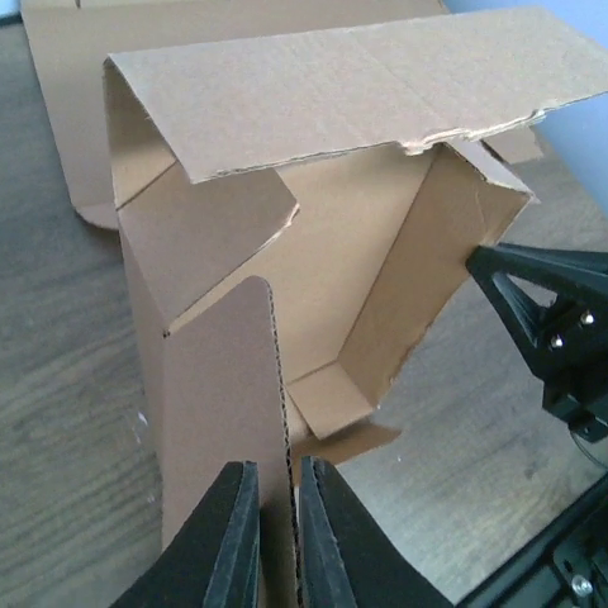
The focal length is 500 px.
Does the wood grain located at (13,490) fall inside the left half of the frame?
yes
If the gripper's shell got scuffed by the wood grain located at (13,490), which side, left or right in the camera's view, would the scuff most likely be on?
left
